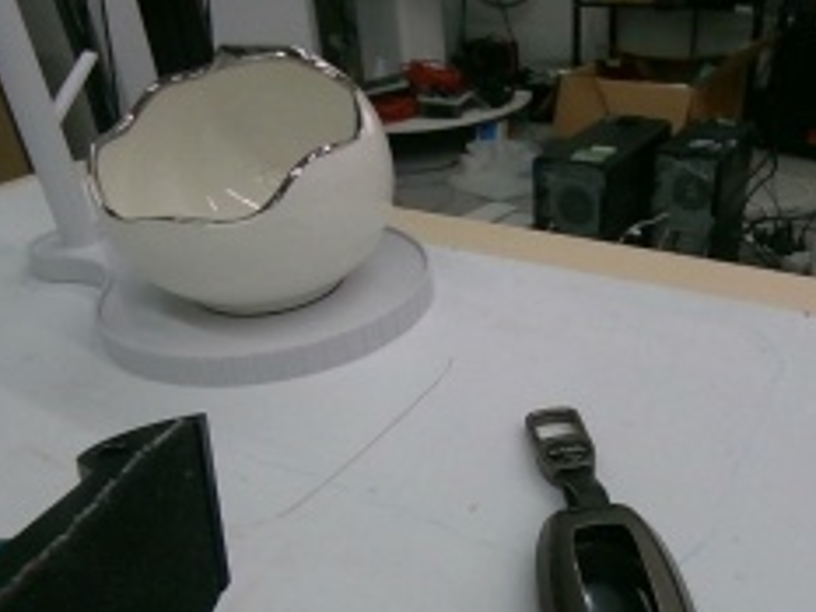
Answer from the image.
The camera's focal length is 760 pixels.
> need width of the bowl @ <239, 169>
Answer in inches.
5.0 in
